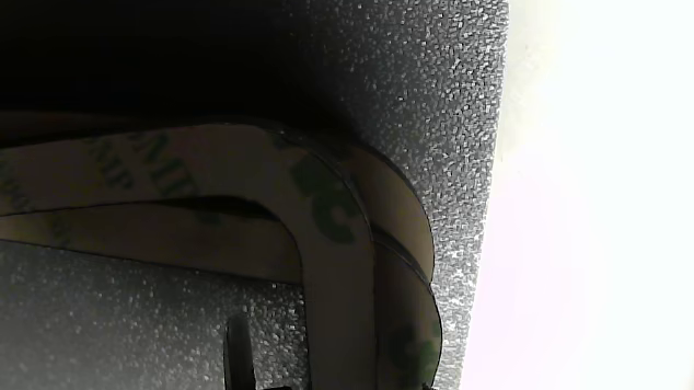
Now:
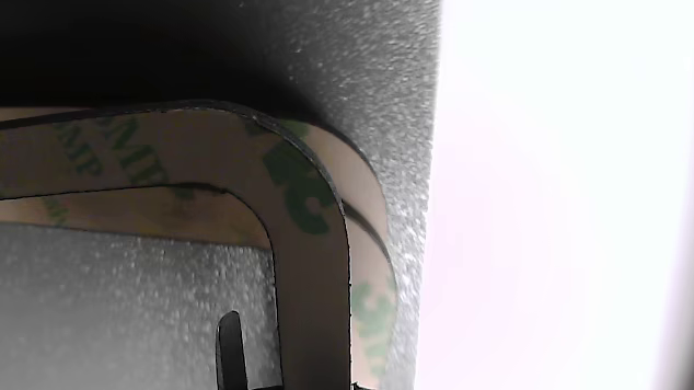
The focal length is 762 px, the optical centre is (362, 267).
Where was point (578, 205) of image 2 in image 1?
[632, 253]
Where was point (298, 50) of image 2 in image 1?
[351, 70]
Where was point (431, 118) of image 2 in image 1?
[489, 153]
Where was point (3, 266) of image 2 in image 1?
[8, 287]
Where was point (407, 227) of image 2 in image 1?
[455, 269]
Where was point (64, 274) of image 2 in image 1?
[74, 300]
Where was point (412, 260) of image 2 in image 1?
[456, 305]
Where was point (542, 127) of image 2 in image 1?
[603, 169]
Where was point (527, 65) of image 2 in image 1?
[592, 101]
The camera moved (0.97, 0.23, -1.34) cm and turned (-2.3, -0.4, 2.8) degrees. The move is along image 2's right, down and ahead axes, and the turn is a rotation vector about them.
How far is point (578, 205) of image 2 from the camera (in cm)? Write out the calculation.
Match in image 1: (632, 253)
Lens distortion: too large to triangulate
Depth by eye ≈ 16.8 cm
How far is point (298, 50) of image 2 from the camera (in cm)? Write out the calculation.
Match in image 1: (351, 70)
Lens distortion: too large to triangulate
Depth by eye ≈ 14.4 cm
